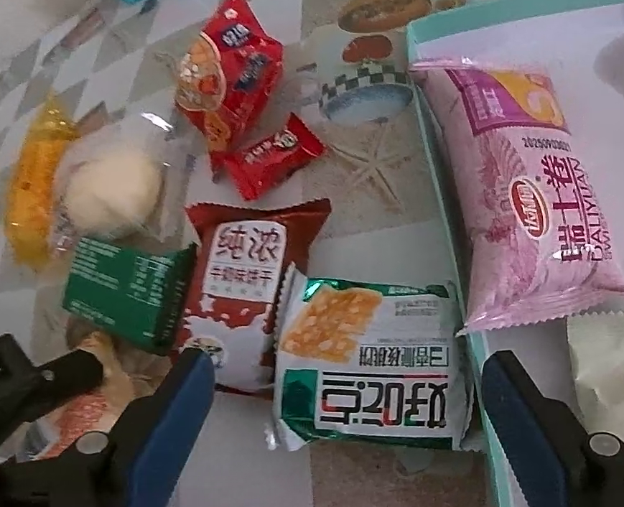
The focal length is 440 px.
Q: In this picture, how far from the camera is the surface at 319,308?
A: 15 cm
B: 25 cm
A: A: 15 cm
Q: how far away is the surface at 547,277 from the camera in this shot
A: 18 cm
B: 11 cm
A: B: 11 cm
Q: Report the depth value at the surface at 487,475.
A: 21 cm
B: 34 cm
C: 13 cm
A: C: 13 cm
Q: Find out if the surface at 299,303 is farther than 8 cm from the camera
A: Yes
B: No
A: A: Yes
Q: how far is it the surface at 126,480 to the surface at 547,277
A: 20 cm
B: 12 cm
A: B: 12 cm
